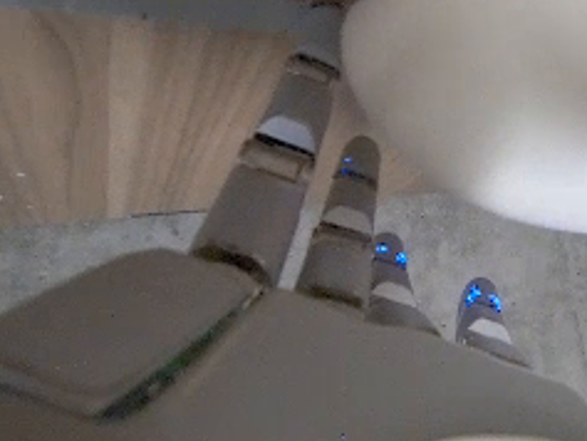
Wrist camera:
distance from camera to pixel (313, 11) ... 0.13 m.
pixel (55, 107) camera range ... 0.19 m.
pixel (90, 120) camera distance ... 0.19 m.
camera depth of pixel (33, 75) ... 0.17 m.
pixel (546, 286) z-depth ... 0.43 m.
